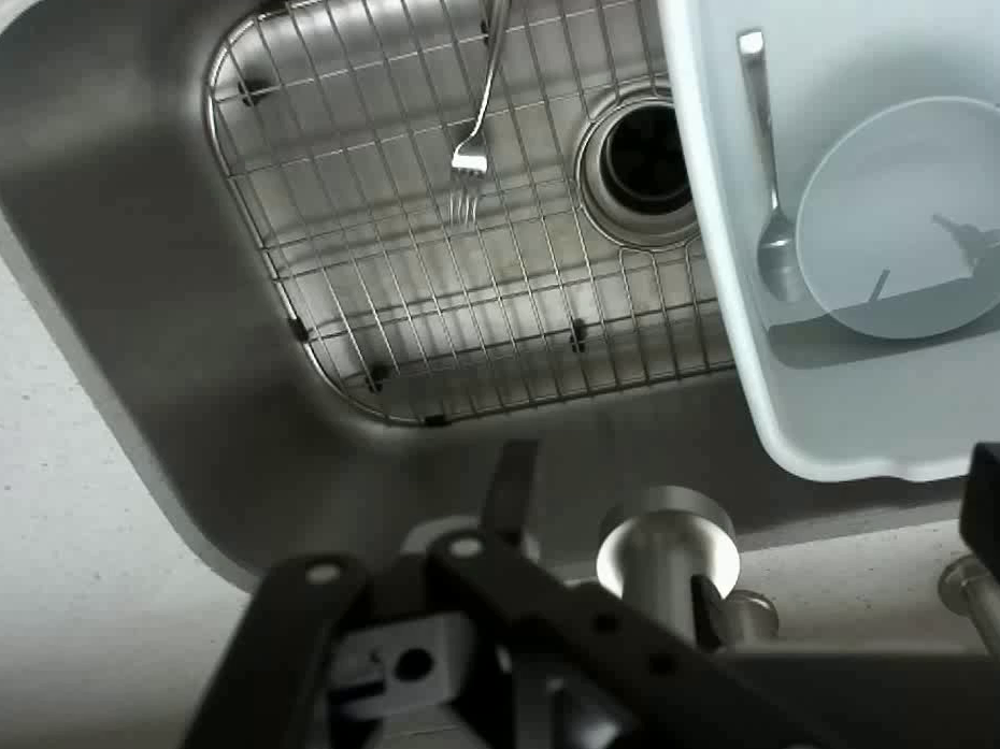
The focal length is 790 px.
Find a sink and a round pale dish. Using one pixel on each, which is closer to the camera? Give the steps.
Sink: pixel (103, 247), depth ≈ 50.1 cm
Round pale dish: pixel (920, 205), depth ≈ 57.8 cm
Depths: 50.1 < 57.8
Answer: sink
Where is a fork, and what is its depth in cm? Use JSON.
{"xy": [479, 141], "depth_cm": 61.2}
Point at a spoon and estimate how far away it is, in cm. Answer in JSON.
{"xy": [767, 141], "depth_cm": 58.2}
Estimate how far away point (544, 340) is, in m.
0.699
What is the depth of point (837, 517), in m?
0.552
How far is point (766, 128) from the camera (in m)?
0.578
